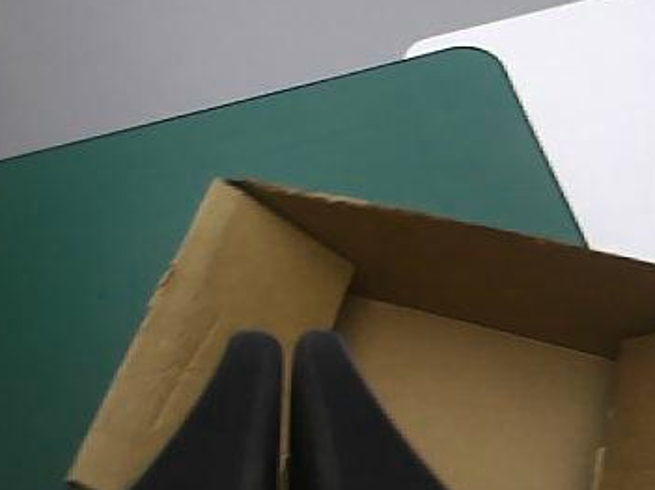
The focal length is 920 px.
If you stretched a string from the spot at pixel (92,73) straight to the spot at pixel (543,407), how long would it be? Use centimeters.
91.4
Ranking the spot at pixel (51,371) and the spot at pixel (361,382) by distance from the camera, which comes out farther?
spot at pixel (51,371)
Estimate the distance between the camera and the spot at pixel (521,138). Use centimeters.
63.9
distance from the spot at pixel (333,302) to the spot at pixel (152,185)? Use centimeters.
19.3
What is the distance between the camera and the spot at pixel (543,407)? Use centimeters.
53.8
Which is at less depth: the spot at pixel (152,185) or the spot at pixel (333,302)?
spot at pixel (333,302)
Quick one: depth of the spot at pixel (92,73)? Use centimeters.
126.2
